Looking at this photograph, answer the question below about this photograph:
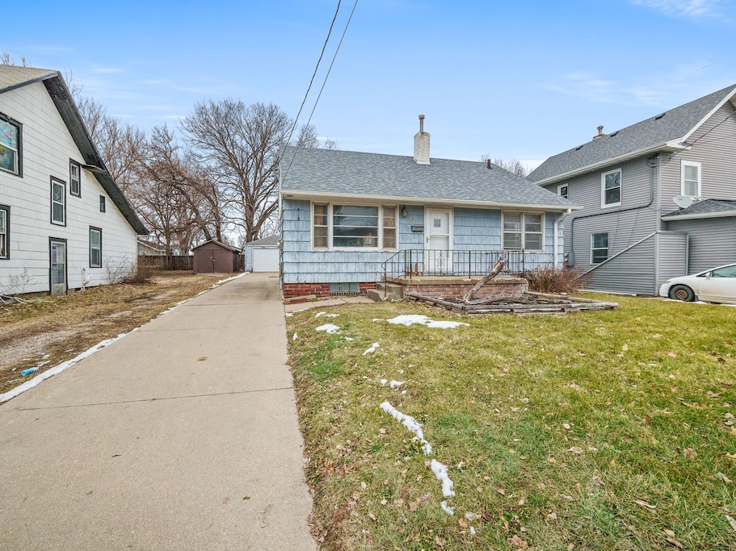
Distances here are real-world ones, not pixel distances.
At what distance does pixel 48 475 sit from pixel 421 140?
1371 centimetres

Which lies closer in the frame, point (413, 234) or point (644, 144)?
point (413, 234)

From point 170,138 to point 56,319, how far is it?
1109 inches

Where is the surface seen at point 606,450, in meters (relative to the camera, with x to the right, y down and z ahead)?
(1.58, 1.16, 2.45)

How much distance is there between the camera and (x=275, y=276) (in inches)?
1022

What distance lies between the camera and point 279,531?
79.4 inches

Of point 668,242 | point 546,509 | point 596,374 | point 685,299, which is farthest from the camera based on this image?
point 668,242

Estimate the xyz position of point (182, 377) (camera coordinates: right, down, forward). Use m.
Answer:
(-2.28, 1.25, 4.40)

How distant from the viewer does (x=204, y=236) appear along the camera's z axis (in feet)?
130

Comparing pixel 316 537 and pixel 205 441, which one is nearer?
pixel 316 537

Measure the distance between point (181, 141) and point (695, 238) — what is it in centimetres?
3539

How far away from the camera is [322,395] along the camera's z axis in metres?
3.70

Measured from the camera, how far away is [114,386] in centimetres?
409

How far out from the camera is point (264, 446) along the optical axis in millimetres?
2908

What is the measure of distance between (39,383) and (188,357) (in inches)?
63.7

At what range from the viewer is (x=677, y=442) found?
2.51 m

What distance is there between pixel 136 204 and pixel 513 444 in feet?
117

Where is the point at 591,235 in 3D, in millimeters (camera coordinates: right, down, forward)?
(9571, -1736, 15822)

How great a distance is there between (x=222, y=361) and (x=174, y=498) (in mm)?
2970

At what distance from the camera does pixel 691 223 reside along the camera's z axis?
13.1 metres

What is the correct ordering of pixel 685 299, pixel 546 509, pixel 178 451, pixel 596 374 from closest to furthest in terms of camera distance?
pixel 546 509 → pixel 178 451 → pixel 596 374 → pixel 685 299

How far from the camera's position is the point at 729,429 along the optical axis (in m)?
2.65

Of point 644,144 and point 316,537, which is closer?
point 316,537
